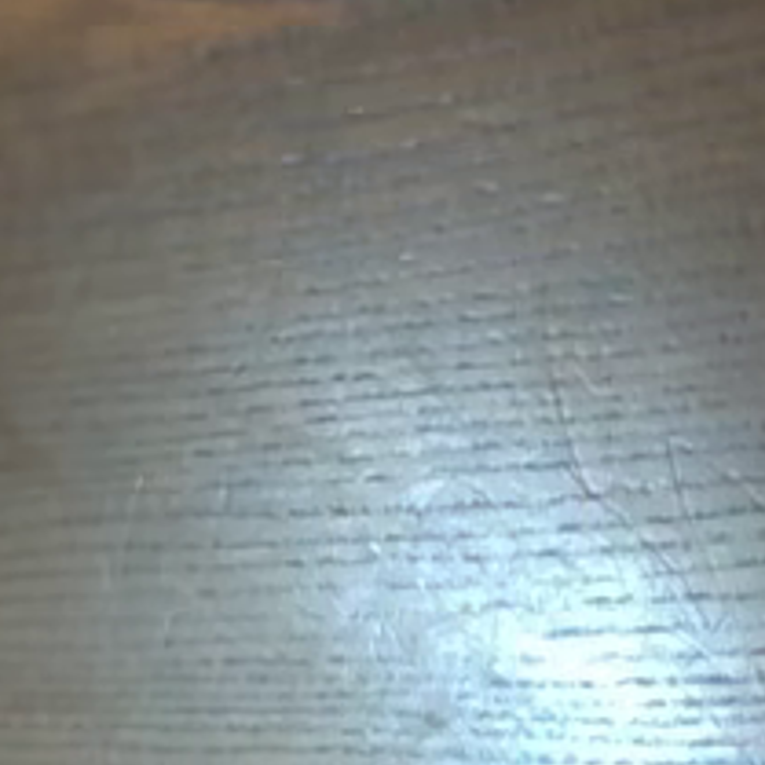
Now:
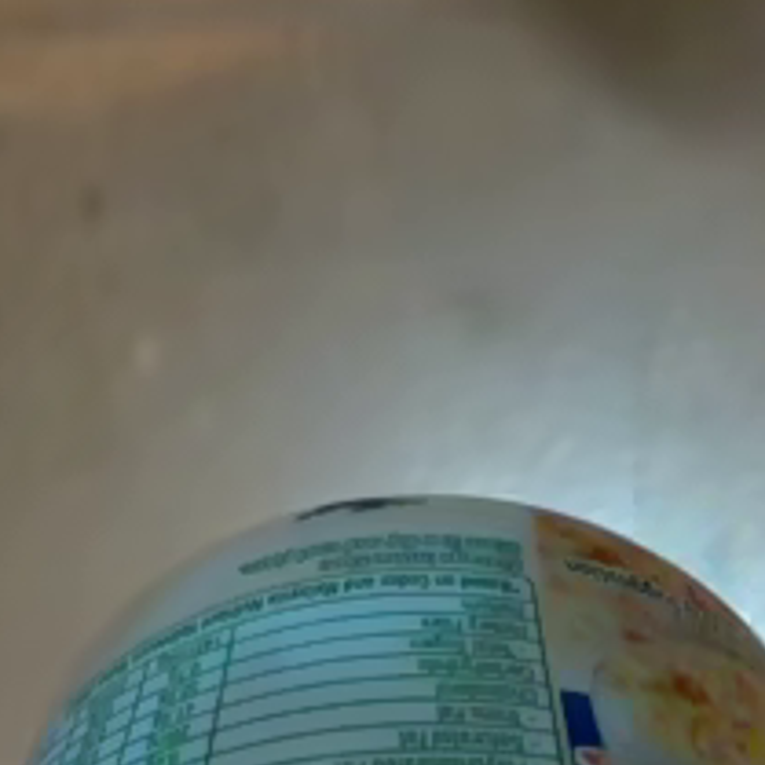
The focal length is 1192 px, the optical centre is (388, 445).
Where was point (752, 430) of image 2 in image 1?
[218, 562]
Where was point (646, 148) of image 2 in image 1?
[100, 272]
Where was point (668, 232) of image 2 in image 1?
[126, 360]
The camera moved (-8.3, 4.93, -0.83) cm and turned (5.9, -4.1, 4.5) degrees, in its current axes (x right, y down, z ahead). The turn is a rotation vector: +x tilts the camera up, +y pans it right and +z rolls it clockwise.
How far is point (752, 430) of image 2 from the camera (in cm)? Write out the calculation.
Same point in image 1: (218, 562)
Lens distortion: small
With the camera's turn undone = (218, 562) rotated by (-5.9, 4.1, -4.5) degrees = (317, 696)
Shift in x = 317 - 752 = -435 px
Pixels from centre = 317 - 388 = -71 px
Depth = (focal length · move right - pixels from centre · move ahead) / shift = (1192 · (-8.3) - (-71) · (-0.83)) / (-435) = (-9893.6 - 58.93) / (-435) = -9952.53 / (-435) = 22.9 cm
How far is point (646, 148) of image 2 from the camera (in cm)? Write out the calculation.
Same point in image 1: (100, 272)
Lens distortion: small
With the camera's turn undone = (100, 272) rotated by (-5.9, 4.1, -4.5) degrees = (183, 417)
Shift in x = 183 - 646 = -463 px
Pixels from centre = 183 - 388 = -205 px
Depth = (focal length · move right - pixels from centre · move ahead) / shift = (1192 · (-8.3) - (-205) · (-0.83)) / (-463) = (-9893.6 - 170.15) / (-463) = -10063.75 / (-463) = 21.7 cm
